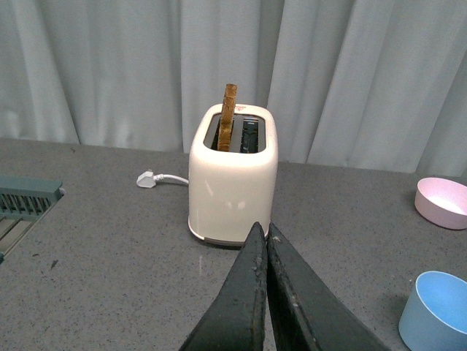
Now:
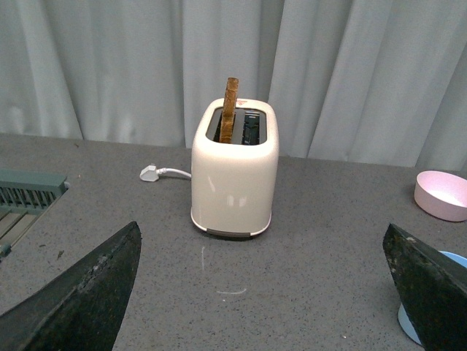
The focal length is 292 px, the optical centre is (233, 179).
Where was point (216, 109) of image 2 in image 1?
[214, 115]
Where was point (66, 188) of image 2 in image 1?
[62, 194]
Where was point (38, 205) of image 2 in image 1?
[33, 211]
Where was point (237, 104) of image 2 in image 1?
[235, 110]
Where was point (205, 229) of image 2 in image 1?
[202, 237]
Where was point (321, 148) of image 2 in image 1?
[320, 154]
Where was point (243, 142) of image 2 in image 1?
[241, 148]
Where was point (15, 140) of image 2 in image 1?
[10, 144]
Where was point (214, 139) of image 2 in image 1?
[212, 146]
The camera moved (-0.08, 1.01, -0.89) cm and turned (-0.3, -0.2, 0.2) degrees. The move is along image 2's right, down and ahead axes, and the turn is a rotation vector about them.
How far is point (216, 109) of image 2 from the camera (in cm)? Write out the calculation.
Same point in image 1: (214, 115)
Lens distortion: small
With the camera's turn undone = (214, 115) rotated by (0.3, 0.2, -0.2) degrees = (215, 113)
Parallax in y = 113 - 109 = 4 px, too small to triangulate
Depth by eye ≈ 51.0 cm
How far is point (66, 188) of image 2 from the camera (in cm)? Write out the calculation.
Same point in image 1: (62, 194)
Lens distortion: small
With the camera's turn undone = (62, 194) rotated by (0.3, 0.2, -0.2) degrees = (63, 193)
Parallax in y = 193 - 188 = 5 px, too small to triangulate
Depth by eye ≈ 59.5 cm
